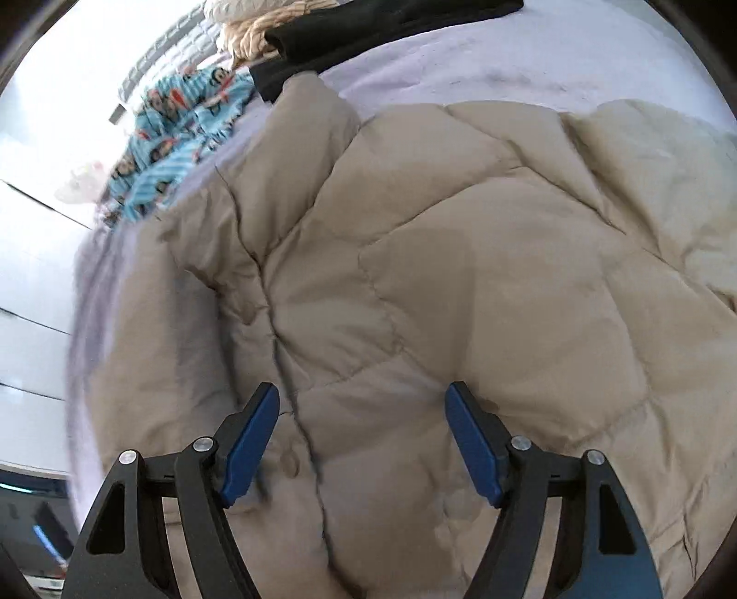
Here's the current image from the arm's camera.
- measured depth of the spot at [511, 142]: 12.4 centimetres.
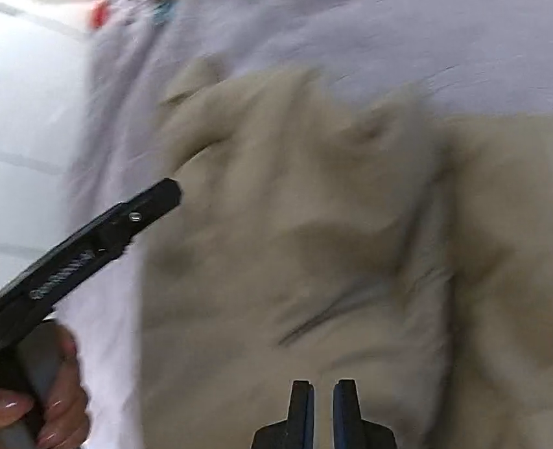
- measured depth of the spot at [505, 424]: 10.9 centimetres.
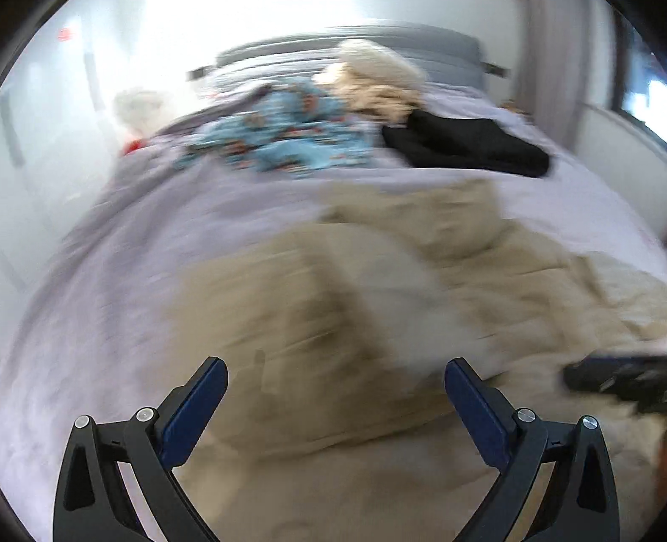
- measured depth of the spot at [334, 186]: 32.7 centimetres.
